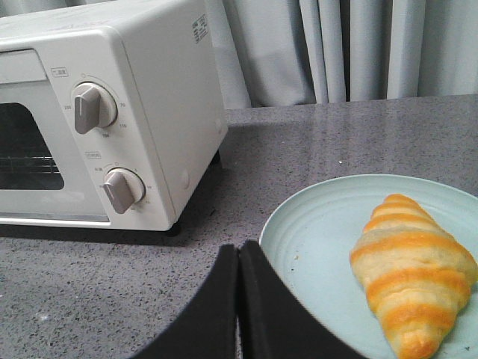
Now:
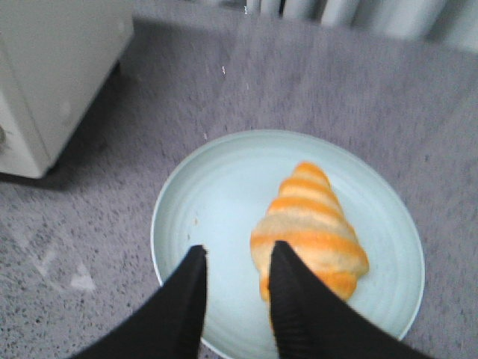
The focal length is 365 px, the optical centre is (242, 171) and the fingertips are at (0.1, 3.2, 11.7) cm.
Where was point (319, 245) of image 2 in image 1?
[415, 244]
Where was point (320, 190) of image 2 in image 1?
[409, 207]
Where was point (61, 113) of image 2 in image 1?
[182, 178]
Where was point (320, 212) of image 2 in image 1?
[411, 221]
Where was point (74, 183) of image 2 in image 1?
[193, 240]
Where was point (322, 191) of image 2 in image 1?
[411, 207]
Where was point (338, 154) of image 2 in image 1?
[424, 185]
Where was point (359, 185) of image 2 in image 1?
[454, 208]
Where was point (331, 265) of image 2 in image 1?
[433, 261]
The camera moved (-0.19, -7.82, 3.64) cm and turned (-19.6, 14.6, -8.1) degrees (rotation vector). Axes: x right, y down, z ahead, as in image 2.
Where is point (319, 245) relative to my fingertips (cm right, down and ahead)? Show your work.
Match in image 1: (415, 244)
Lens distortion: small
Corrected for the turn = (415, 244) rotated by (19.6, -14.6, 8.1) degrees = (307, 132)
Shift in y = 132 - 245 = -113 px
Pixels from centre = 132 - 171 = -39 px
Depth = (focal length · move down - pixels from centre · move ahead) / shift = (365 · (-7.82) - (-39) · 3.64) / (-113) = (-2854.3 - (-141.96)) / (-113) = -2712.34 / (-113) = 24.0 cm
Right of the camera = (x - centre x) · depth / focal length = (319 - 242) · 24.0 / 365 = 5.1 cm
Down from the camera = (y - centre y) · depth / focal length = (245 - 171) · 24.0 / 365 = 4.9 cm
Offset = (right, down, depth) - fingertips = (5.1, 4.9, 24.0) - (0.1, 3.2, 11.7) = (5.0, 1.7, 12.3) cm
Between the fingers? no
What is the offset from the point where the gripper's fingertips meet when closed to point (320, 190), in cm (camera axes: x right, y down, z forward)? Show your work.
Match in image 1: (409, 207)
Lens distortion: small
Corrected for the turn = (409, 207) rotated by (19.6, -14.6, 8.1) degrees = (310, 98)
Shift in y = 98 - 190 = -92 px
Pixels from centre = 98 - 171 = -73 px
Depth = (focal length · move down - pixels from centre · move ahead) / shift = (365 · (-7.82) - (-73) · 3.64) / (-92) = (-2854.3 - (-265.72)) / (-92) = -2588.58 / (-92) = 28.1 cm
Right of the camera = (x - centre x) · depth / focal length = (320 - 242) · 28.1 / 365 = 6.0 cm
Down from the camera = (y - centre y) · depth / focal length = (190 - 171) · 28.1 / 365 = 1.5 cm
Offset = (right, down, depth) - fingertips = (6.0, 1.5, 28.1) - (0.1, 3.2, 11.7) = (5.9, -1.7, 16.4) cm
Between the fingers? no
